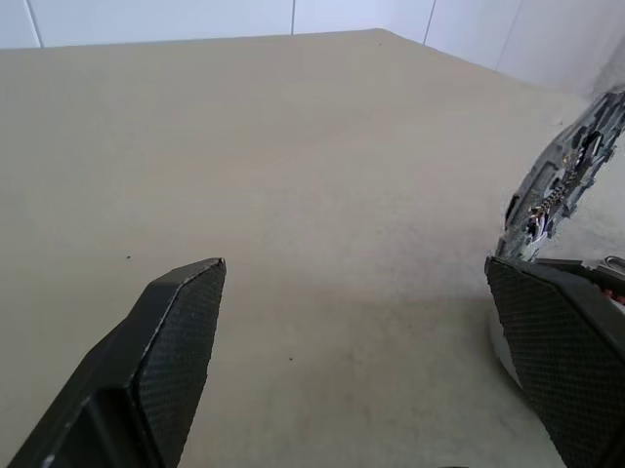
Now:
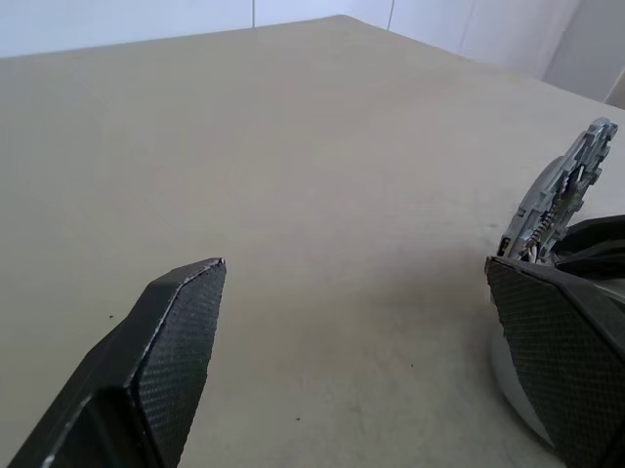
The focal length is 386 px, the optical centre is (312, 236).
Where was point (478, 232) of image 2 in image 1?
[490, 222]
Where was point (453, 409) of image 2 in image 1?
[447, 369]
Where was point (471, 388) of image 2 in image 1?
[467, 353]
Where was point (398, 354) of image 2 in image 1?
[399, 317]
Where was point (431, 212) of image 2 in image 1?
[446, 200]
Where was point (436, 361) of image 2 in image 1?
[435, 326]
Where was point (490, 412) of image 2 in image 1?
[484, 375]
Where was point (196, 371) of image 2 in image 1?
on the gripper
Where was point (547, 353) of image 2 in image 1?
on the gripper
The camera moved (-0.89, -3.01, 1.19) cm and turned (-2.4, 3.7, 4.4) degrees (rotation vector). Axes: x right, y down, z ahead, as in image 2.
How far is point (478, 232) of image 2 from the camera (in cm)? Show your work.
Same point in image 1: (490, 222)
Lens distortion: small
With the camera's turn undone = (490, 222) rotated by (2.4, -3.7, -4.4) degrees = (459, 194)
Disparity in y = 194 - 232 = -38 px
Pixels from centre = 194 - 236 = -42 px
Depth = (focal length * move down - pixels from centre * move ahead) / disparity = (386 * (-3.01) - (-42) * 1.19) / (-38) = (-1161.86 - (-49.98)) / (-38) = -1111.88 / (-38) = 29.3 cm
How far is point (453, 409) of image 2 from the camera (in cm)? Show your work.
Same point in image 1: (447, 369)
Lens distortion: small
With the camera's turn undone = (447, 369) rotated by (2.4, -3.7, -4.4) degrees = (427, 339)
Disparity in y = 339 - 409 = -70 px
Pixels from centre = 339 - 236 = 103 px
Depth = (focal length * move down - pixels from centre * move ahead) / disparity = (386 * (-3.01) - 103 * 1.19) / (-70) = (-1161.86 - 122.57) / (-70) = -1284.43 / (-70) = 18.3 cm
